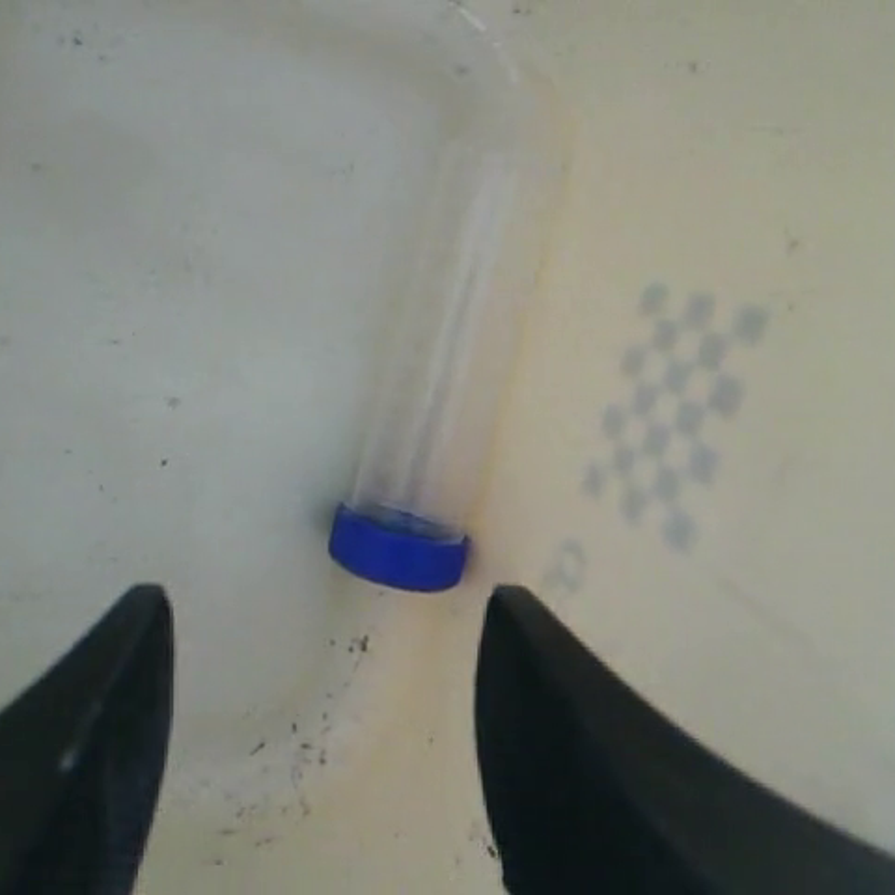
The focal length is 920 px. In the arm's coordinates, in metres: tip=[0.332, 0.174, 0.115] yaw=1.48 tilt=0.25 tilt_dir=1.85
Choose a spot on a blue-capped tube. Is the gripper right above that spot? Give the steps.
Blue-capped tube: pixel (420, 420)
Spot straight below the gripper: (222, 411)
Gap right in the image ~ 0.052 m
Gap up in the image ~ -0.003 m
Image right, in the arm's axes = (cos(yaw), sin(yaw)) = (cos(1.48), sin(1.48)) = (0.091, 0.996)
Image up, in the arm's axes = (-sin(yaw), cos(yaw)) = (-0.996, 0.091)
Move = gap right * image right + gap up * image up = 0.052 * (0.091, 0.996) + (-0.003) * (-0.996, 0.091) = (0.008, 0.052) m
New position = tip + move = (0.332, 0.174) + (0.008, 0.052) = (0.340, 0.226) m
Distance to move = sqrt(0.008**2 + 0.052**2) = 0.053 m
Lined up (within 0.02 m)? 0.053 >= 0.02, so no
